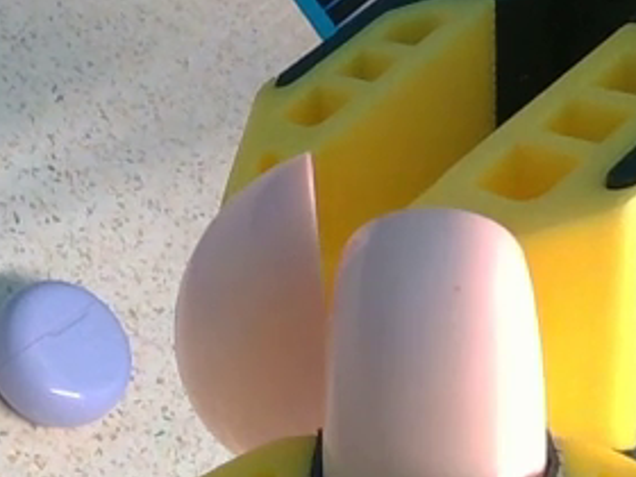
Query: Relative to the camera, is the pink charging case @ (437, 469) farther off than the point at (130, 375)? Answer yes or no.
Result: no
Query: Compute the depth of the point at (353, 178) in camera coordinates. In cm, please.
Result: Maybe 13.1 cm.
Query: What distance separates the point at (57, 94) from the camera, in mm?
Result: It's roughly 393 mm from the lens.
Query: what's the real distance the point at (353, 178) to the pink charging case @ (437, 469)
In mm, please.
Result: Approximately 64 mm.
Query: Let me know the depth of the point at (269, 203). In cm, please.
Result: The camera is 11.6 cm from the point at (269, 203).
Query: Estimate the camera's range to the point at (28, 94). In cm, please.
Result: Its depth is about 37.9 cm.
